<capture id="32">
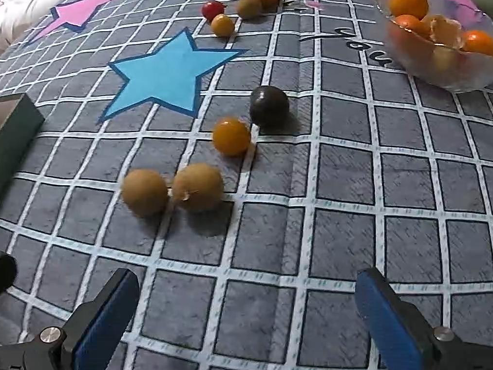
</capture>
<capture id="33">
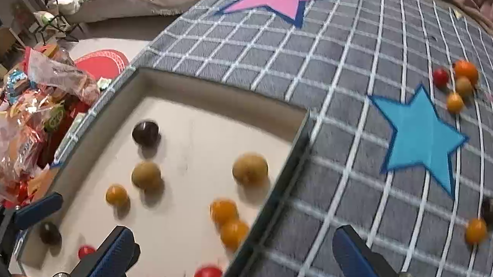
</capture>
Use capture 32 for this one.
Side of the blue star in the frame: left.
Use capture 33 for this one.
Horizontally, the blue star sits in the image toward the right.
